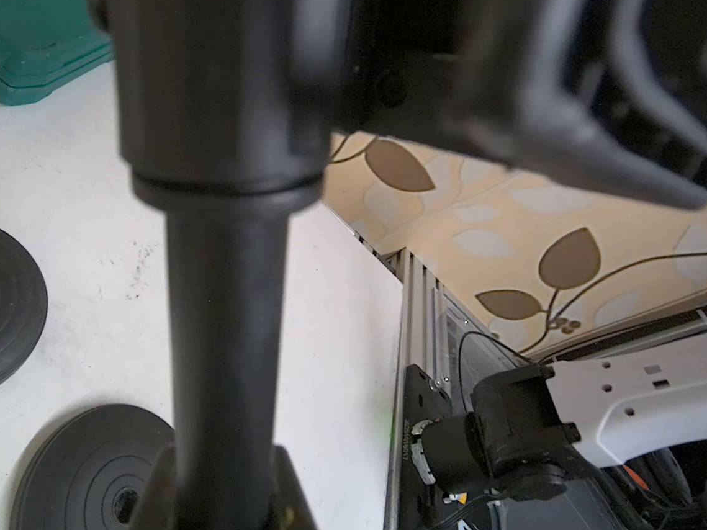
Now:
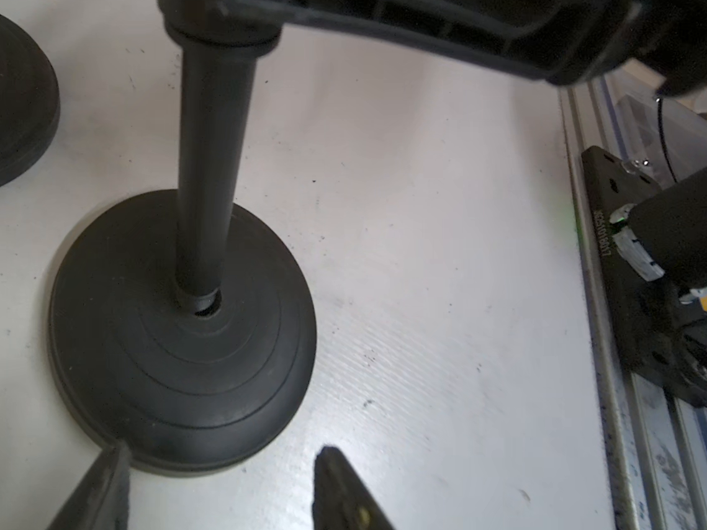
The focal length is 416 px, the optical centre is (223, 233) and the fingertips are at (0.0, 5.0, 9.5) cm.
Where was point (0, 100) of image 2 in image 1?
[7, 326]
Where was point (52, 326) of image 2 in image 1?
[18, 526]
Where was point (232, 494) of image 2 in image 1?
out of view
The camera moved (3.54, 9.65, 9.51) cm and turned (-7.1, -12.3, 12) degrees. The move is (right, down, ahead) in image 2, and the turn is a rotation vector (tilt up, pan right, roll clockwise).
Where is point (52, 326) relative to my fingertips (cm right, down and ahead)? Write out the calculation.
Match in image 1: (18, 526)
Lens distortion: small, but non-square pixels can throw off triangulation
Depth ≈ 15.4 cm
Right of the camera ≈ -6.3 cm
Down from the camera ≈ 3.2 cm
Offset = (right, down, depth) - fingertips = (-6.3, 3.2, 15.4) - (0.0, 5.0, 9.5) = (-6.3, -1.8, 5.9) cm
Between the fingers? no
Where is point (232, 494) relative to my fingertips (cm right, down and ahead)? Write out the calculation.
Match in image 1: out of view, so can't triangulate
Depth ≈ 15.7 cm
Right of the camera ≈ 0.3 cm
Down from the camera ≈ 9.2 cm
Offset = (right, down, depth) - fingertips = (0.3, 9.2, 15.7) - (0.0, 5.0, 9.5) = (0.3, 4.2, 6.2) cm
Between the fingers? no
